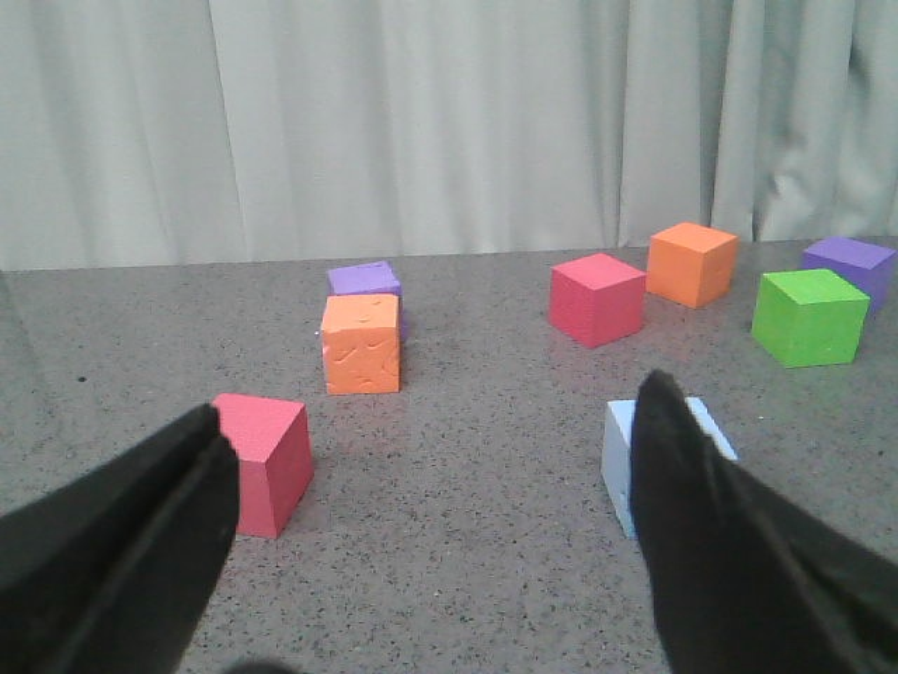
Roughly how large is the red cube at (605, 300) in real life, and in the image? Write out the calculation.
Real size ≈ 8.5 cm
Opposite edges: (550, 297), (643, 303)
Size in pixels = sqrt((643 - 550)^2 + (303 - 297)^2) = 93 px
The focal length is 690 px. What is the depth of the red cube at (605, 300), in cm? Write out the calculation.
Depth = focal length * real size / size in pixels = 690 * 8.5 / 93 = 63.1 cm
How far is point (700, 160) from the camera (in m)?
0.79
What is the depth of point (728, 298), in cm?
70.1
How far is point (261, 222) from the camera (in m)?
0.81
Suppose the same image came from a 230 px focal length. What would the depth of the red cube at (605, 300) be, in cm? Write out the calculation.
Depth = focal length * real size / size in pixels = 230 * 8.5 / 93 = 21.0 cm
